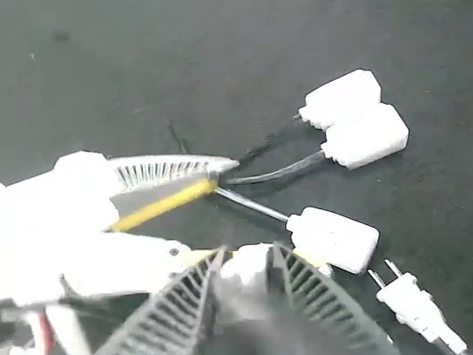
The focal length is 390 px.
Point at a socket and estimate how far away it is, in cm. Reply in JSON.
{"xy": [333, 238], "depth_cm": 25.6}
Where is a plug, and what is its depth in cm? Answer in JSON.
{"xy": [409, 305], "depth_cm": 23.3}
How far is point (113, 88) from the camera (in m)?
0.376
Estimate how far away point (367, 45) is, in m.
0.340
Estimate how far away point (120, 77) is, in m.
0.380
